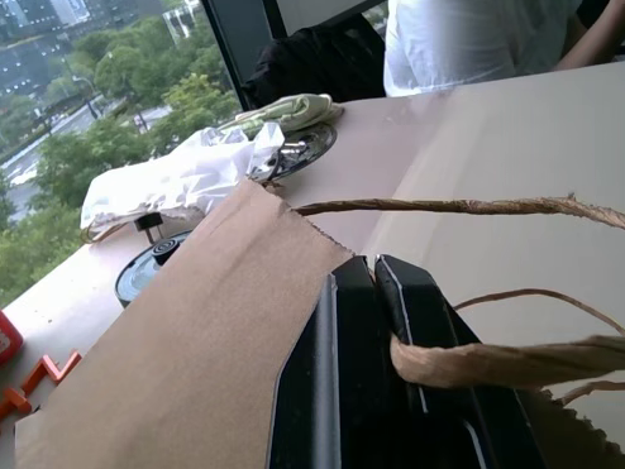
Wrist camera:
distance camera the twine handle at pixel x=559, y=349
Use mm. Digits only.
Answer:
59
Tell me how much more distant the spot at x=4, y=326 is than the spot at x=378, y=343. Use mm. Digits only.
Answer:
384
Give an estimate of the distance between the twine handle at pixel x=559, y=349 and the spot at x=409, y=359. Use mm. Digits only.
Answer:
18
